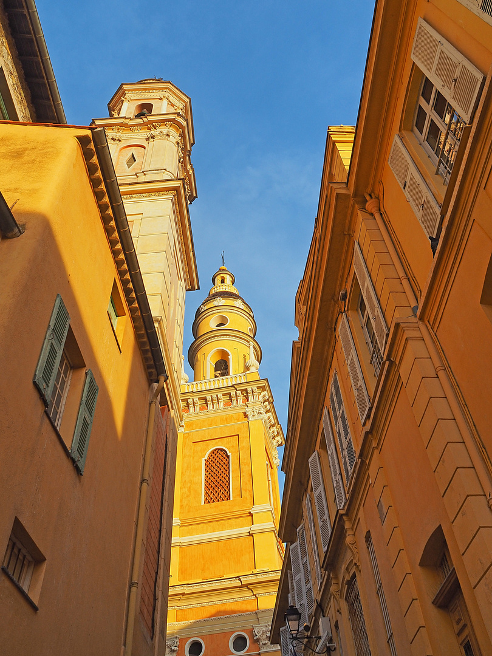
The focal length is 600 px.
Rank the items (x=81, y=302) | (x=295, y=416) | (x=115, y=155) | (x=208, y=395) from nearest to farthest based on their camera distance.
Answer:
(x=81, y=302), (x=295, y=416), (x=115, y=155), (x=208, y=395)

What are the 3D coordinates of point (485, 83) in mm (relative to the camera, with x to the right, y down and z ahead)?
(2367, -2421, 5918)

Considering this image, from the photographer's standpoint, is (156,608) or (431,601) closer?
(431,601)

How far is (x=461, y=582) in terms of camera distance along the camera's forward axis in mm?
6133

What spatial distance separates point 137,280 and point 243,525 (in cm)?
1866

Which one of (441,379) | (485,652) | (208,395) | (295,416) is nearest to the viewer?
(485,652)

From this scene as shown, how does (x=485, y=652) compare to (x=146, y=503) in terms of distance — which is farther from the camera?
(x=146, y=503)

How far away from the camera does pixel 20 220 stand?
7.32 meters

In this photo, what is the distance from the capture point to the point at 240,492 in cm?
2844

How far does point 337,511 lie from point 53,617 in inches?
223

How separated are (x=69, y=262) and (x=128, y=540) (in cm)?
524

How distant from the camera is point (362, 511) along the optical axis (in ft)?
32.8

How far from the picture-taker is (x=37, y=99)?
11.6m

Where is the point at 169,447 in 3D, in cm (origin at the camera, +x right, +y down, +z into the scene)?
(-201, 312, 1562)

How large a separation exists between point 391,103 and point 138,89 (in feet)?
66.6

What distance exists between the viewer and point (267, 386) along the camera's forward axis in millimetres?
32844

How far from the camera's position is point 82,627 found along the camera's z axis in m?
7.75

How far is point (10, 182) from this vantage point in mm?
7895

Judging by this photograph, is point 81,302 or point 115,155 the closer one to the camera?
point 81,302

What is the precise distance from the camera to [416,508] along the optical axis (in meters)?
7.48

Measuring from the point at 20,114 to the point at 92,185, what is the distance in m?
2.72

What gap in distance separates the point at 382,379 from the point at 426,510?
1.89m

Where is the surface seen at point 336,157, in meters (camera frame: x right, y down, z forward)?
(1.77, -3.36, 11.74)
